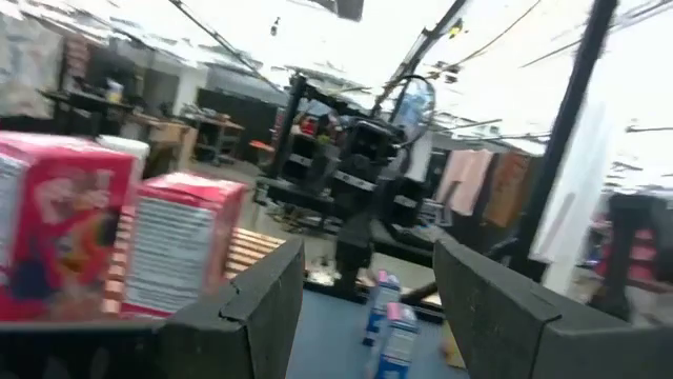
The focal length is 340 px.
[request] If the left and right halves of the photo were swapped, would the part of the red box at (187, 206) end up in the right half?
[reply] Yes.
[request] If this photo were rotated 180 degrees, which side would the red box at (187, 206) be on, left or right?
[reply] Right.
